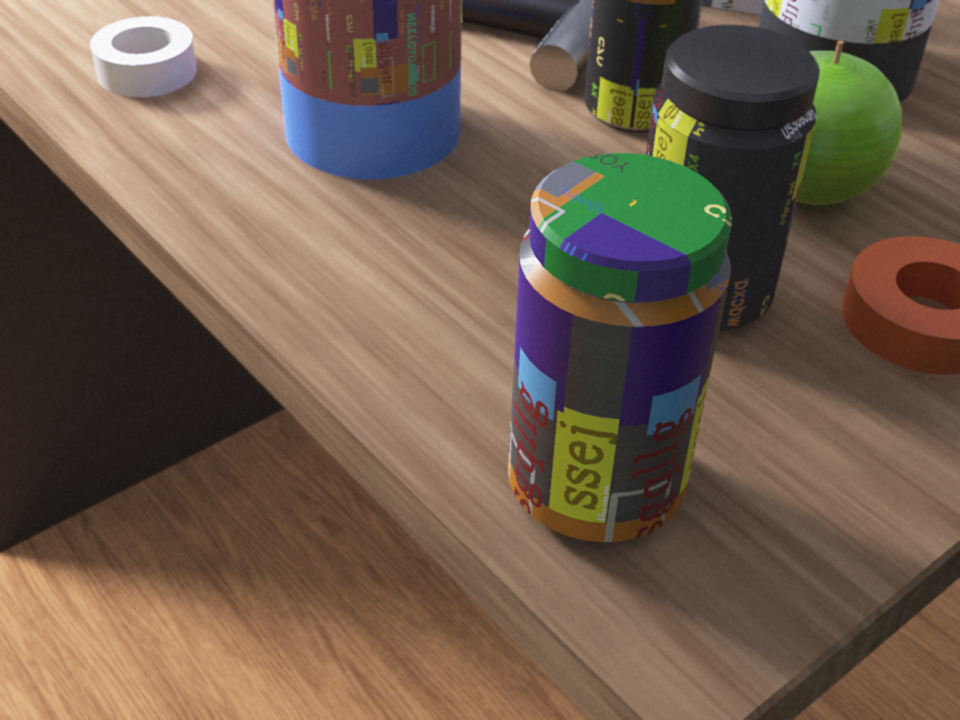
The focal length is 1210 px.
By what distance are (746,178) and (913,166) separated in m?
0.20

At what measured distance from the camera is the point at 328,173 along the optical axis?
23.04 inches

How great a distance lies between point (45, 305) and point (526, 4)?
86.4cm

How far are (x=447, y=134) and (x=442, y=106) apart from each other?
0.059 feet

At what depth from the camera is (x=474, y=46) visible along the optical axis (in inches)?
26.88

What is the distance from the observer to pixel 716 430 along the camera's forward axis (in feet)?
1.51

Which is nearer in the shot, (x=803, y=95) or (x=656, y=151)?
(x=803, y=95)

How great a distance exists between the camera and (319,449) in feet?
5.44

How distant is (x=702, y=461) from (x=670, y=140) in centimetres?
12.0

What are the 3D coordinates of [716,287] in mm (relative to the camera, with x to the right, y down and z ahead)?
(70, -21, 359)

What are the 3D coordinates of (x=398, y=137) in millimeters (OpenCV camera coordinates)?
(-38, -104, 570)

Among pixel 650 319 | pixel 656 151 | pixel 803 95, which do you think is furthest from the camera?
pixel 656 151

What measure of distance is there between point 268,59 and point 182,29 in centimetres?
4.8

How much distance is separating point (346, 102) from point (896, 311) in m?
0.26

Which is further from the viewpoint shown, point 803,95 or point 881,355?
point 881,355

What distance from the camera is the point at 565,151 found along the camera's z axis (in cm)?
60.4

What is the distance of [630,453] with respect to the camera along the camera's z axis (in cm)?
38.4

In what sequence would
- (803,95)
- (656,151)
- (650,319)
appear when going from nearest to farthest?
(650,319)
(803,95)
(656,151)

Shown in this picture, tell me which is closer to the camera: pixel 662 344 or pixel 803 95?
pixel 662 344

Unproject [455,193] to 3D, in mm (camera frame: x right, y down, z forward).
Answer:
(-12, -79, 575)

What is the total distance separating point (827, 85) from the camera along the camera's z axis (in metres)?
0.53

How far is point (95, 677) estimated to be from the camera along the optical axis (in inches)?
54.56

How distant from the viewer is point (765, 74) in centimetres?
43.8
